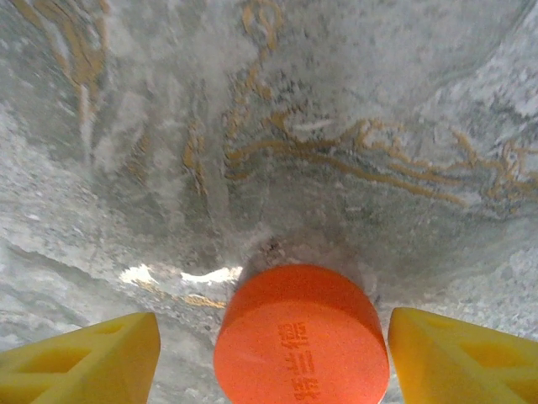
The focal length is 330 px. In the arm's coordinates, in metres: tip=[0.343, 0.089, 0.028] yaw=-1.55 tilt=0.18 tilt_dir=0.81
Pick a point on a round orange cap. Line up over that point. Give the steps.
Round orange cap: at (299, 341)
Going straight down, the gripper lands at: (273, 326)
Gap right in the picture ≈ 0.007 m
Gap up in the picture ≈ 0.001 m
Picture right, in the arm's axes = (cos(yaw), sin(yaw)) = (cos(-1.55), sin(-1.55)) = (0.021, -1.000)
Picture up, in the arm's axes = (-sin(yaw), cos(yaw)) = (1.000, 0.021)
Move = gap right × picture right + gap up × picture up = 0.007 × (0.021, -1.000) + 0.001 × (1.000, 0.021) = (0.001, -0.007) m
Goal = tip + move = (0.343, 0.089) + (0.001, -0.007) = (0.344, 0.082) m
Distance to move = √(0.001² + (-0.007)²) = 0.007 m
Lined up already (within 0.02 m)? 0.007 < 0.02, so yes
